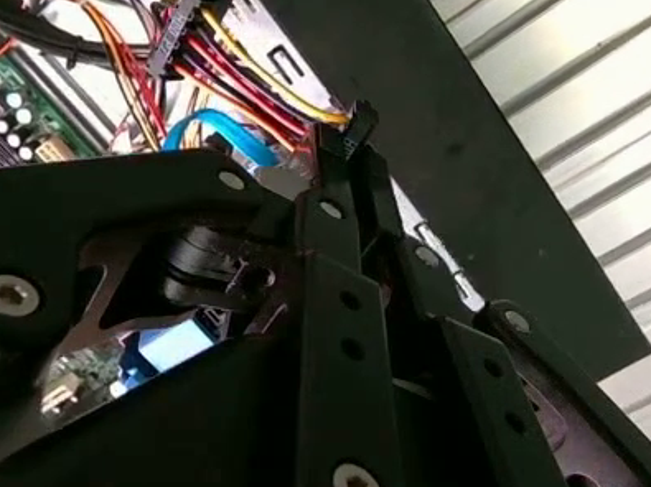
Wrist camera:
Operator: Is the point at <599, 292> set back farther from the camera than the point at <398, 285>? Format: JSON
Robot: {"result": true}
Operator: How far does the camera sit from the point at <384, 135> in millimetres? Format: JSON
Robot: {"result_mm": 187}
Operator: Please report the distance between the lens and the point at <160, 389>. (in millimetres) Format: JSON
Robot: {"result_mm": 74}
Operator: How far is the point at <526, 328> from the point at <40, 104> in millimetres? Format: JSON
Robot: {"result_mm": 306}
